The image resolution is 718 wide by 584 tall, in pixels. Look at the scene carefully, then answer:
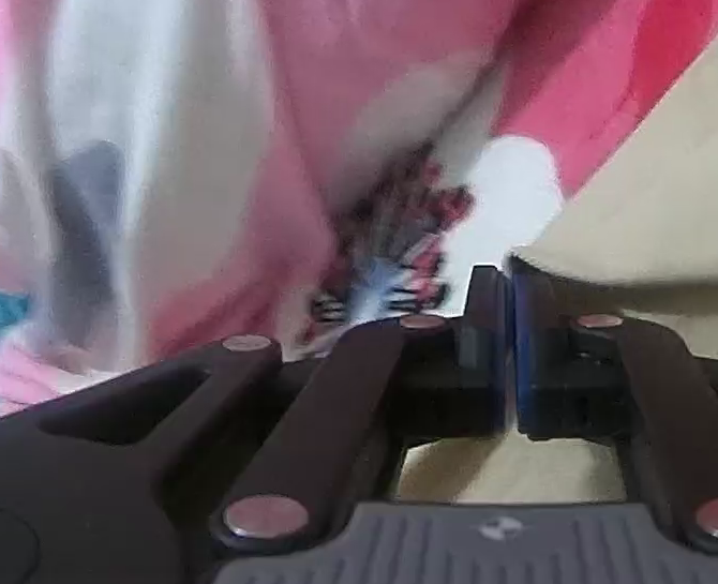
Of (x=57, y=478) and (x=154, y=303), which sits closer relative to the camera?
(x=57, y=478)

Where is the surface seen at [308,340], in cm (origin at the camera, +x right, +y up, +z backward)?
(-2.5, -2.4, -39.3)

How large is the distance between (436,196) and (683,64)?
0.128 meters

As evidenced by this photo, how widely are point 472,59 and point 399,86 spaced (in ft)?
0.100

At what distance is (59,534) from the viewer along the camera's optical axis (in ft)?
0.209

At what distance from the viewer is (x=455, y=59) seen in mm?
297

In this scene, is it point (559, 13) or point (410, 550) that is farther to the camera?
point (559, 13)

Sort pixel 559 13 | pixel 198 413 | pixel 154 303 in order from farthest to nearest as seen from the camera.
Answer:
pixel 154 303
pixel 559 13
pixel 198 413

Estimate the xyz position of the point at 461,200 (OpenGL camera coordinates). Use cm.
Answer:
(4.1, 3.6, -31.6)

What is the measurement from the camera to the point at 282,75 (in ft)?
0.938

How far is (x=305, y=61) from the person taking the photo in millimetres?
284

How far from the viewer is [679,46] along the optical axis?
233 millimetres

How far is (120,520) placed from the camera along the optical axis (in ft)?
0.216

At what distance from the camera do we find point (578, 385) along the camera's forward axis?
9.5 centimetres

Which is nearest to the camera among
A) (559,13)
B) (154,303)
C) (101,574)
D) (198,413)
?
(101,574)

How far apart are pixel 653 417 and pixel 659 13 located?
21.4 centimetres

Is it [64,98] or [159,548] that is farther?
[64,98]

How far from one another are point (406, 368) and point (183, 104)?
0.713 ft

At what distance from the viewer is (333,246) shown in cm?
37.7

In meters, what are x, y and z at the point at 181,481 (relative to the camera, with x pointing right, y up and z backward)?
(-0.017, -0.019, -0.076)

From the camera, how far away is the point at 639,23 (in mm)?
255

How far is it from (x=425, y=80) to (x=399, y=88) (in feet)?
0.036

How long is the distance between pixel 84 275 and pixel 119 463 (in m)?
0.306
